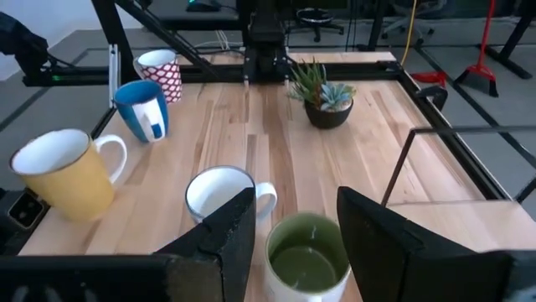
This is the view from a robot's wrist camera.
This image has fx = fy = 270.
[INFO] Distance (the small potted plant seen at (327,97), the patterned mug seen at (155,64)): 38.5 centimetres
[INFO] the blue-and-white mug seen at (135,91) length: 12.2 centimetres
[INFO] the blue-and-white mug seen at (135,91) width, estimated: 8.1 centimetres
